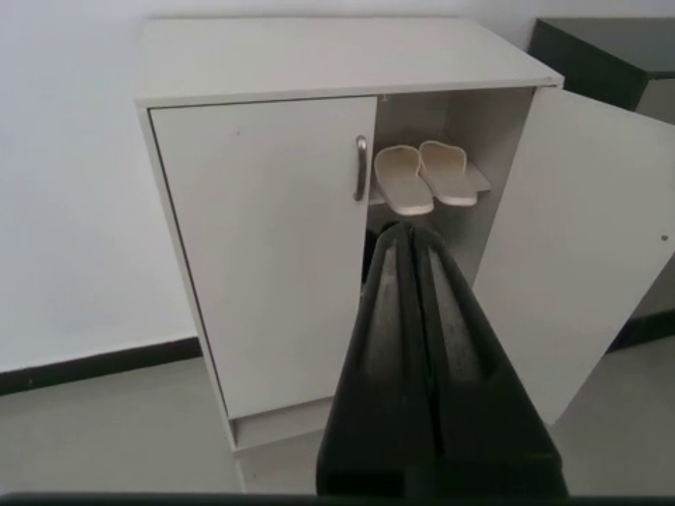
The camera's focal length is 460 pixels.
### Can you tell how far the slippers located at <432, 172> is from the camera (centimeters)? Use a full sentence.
The slippers located at <432, 172> sits 66.0 centimeters from the camera.

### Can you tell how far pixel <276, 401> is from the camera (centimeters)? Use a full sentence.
Pixel <276, 401> sits 76.5 centimeters from the camera.

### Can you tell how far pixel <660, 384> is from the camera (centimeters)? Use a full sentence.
Pixel <660, 384> sits 97.9 centimeters from the camera.

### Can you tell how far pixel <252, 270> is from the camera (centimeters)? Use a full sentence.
Pixel <252, 270> sits 55.6 centimeters from the camera.

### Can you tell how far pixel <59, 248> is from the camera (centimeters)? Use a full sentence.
Pixel <59, 248> sits 77.2 centimeters from the camera.

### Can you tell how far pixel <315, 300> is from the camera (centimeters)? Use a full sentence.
Pixel <315, 300> sits 62.9 centimeters from the camera.

